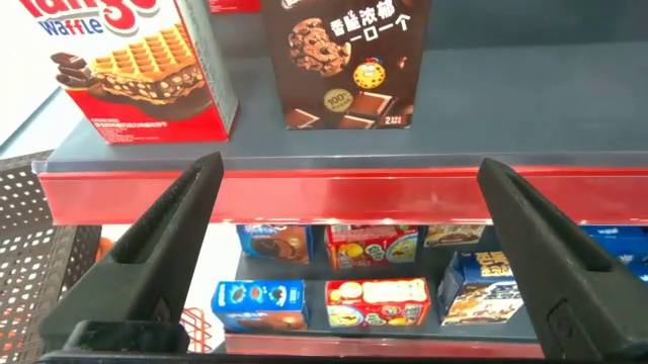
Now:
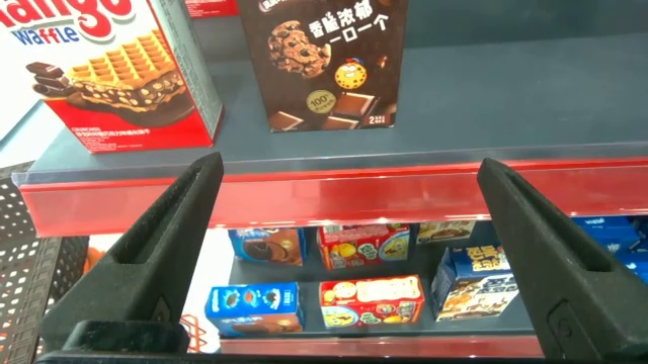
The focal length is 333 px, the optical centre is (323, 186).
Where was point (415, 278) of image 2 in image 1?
[422, 281]
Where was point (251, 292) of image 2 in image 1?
[257, 288]
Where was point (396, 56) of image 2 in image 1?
[416, 56]
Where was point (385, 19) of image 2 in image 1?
[407, 19]
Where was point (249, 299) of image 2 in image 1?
[255, 295]
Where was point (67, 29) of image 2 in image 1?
[92, 21]
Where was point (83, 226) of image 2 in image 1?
[98, 216]
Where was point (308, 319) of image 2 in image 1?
[313, 317]
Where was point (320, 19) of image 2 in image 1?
[342, 17]
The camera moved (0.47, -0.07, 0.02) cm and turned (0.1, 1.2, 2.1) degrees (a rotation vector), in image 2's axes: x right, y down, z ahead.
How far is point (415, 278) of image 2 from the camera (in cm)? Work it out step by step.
In image 1: (422, 281)
Lens distortion: small
Corrected for the turn = (422, 281) rotated by (-0.1, -1.2, -2.1) degrees = (418, 278)
Shift in x = 418 − 415 = 3 px, too small to triangulate
Depth ≈ 49.6 cm
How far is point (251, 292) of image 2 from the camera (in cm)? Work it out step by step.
In image 1: (257, 288)
Lens distortion: small
Corrected for the turn = (257, 288) rotated by (-0.1, -1.2, -2.1) degrees = (254, 292)
Shift in x = 254 − 251 = 3 px, too small to triangulate
Depth ≈ 49.4 cm
